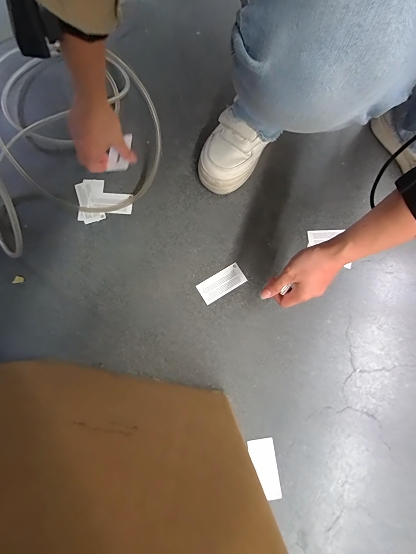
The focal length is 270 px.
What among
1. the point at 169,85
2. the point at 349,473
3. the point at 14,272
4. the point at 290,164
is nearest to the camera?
the point at 349,473

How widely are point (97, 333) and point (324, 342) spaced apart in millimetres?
386

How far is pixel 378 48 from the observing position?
16.8 centimetres

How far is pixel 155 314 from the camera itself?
47.3cm

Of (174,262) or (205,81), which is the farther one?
(205,81)

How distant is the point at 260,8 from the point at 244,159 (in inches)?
11.79

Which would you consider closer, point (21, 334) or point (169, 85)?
point (21, 334)

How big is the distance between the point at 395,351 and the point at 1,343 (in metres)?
0.666

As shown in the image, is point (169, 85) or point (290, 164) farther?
point (169, 85)

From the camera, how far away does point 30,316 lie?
470 millimetres

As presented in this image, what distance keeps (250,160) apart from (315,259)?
242mm

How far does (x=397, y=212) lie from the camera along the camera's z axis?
0.281 m

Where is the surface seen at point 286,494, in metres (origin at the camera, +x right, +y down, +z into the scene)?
(0.121, 0.334, 0.420)

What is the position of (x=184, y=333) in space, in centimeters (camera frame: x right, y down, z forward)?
(-4.0, 9.7, 46.8)

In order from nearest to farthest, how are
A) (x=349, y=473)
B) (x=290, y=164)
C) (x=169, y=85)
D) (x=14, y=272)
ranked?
(x=349, y=473) → (x=14, y=272) → (x=290, y=164) → (x=169, y=85)

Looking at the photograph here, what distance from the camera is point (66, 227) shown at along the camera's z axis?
1.665ft

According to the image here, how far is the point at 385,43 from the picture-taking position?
16.6cm

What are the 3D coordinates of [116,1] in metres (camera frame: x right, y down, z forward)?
(-0.099, -0.298, 0.296)

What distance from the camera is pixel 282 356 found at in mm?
461

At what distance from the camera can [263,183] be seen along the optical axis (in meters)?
0.532

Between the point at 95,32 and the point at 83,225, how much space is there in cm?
29.0

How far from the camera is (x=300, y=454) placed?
0.434 meters

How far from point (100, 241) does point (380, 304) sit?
0.515m
